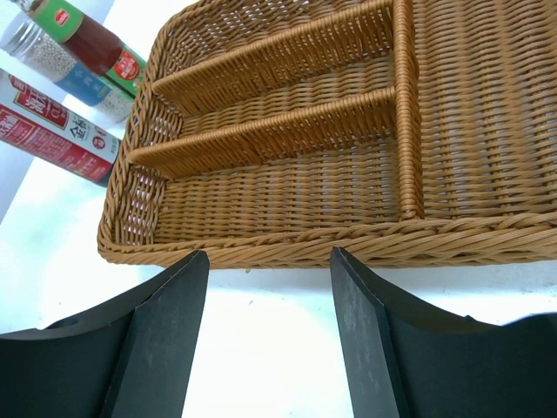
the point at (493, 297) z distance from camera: 20 centimeters
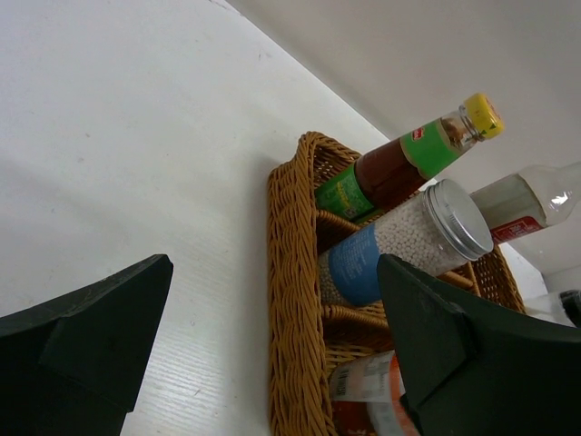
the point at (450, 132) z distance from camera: 26 centimeters
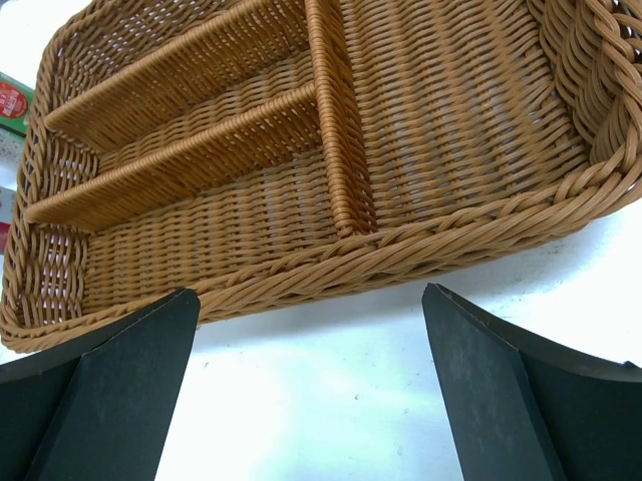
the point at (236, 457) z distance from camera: 23 centimeters
